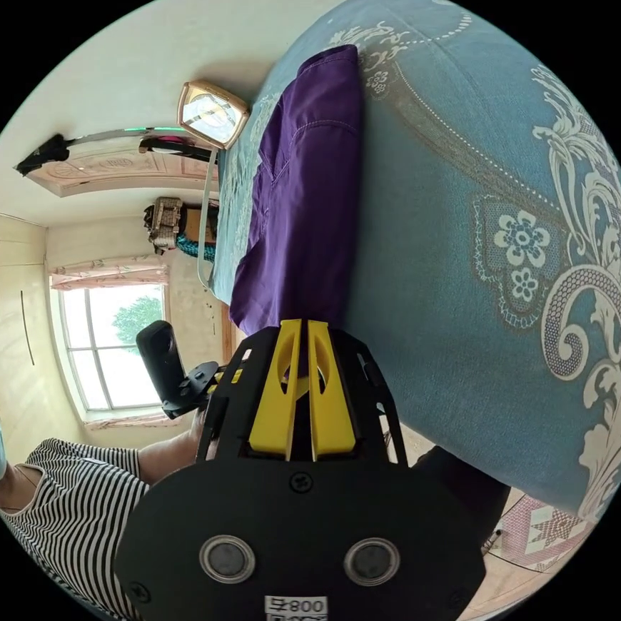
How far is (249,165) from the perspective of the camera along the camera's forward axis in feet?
1.43

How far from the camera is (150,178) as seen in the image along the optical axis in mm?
1063

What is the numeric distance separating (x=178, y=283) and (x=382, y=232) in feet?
8.26

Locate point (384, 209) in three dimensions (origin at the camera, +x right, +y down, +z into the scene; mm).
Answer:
(53, -73, 130)

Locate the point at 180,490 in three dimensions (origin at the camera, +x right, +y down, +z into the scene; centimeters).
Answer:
(-3.5, 4.8, 3.3)

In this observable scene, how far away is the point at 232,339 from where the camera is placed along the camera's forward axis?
2.62 metres

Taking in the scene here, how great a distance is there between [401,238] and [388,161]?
6.2 cm

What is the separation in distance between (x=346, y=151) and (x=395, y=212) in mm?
65

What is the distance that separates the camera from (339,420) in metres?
0.06

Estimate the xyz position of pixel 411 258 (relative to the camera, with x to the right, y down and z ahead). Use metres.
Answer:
(0.063, -0.034, 0.115)

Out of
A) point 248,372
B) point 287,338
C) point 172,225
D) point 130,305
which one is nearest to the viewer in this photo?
point 248,372

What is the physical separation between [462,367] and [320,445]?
0.09m

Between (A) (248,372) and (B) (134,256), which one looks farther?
(B) (134,256)

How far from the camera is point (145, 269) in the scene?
178.6 cm

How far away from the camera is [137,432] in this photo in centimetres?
191.2

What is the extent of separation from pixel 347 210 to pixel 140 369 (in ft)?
10.48

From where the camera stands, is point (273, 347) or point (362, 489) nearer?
point (362, 489)

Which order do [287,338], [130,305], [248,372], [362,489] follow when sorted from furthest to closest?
[130,305] > [287,338] > [248,372] > [362,489]

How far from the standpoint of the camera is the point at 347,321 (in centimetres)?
16.5

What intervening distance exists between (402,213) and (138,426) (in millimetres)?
3555

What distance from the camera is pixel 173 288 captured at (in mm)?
2035

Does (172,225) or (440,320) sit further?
(172,225)

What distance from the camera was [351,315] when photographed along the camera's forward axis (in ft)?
0.53
